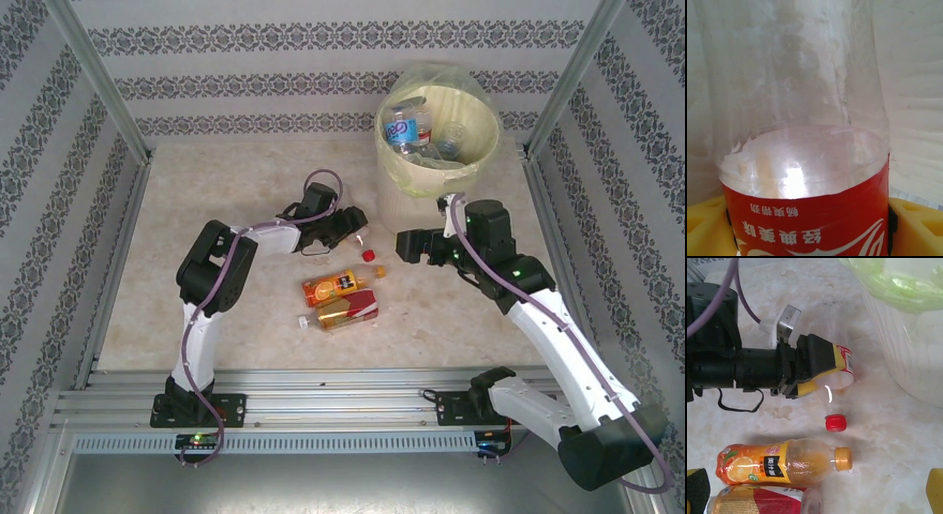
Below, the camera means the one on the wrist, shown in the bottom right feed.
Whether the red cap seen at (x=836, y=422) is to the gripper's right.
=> Yes.
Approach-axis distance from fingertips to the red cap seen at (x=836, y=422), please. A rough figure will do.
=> Still 19 cm.
